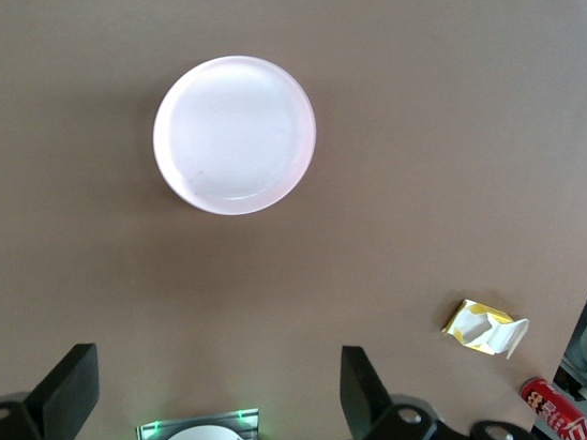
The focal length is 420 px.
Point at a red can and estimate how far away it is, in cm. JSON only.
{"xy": [557, 413], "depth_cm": 70.6}
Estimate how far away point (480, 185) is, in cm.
57.8
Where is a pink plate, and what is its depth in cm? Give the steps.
Pixel: (235, 136)
Edge pixels: (153, 135), (315, 135)
Size in the image = 315 - 153 = 162 px
True size ≈ 18.7 cm
Distance from the camera = focal length × true size / size in the image = 420 × 18.7 / 162 = 48.5 cm
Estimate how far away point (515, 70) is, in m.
0.519
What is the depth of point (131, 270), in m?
0.535
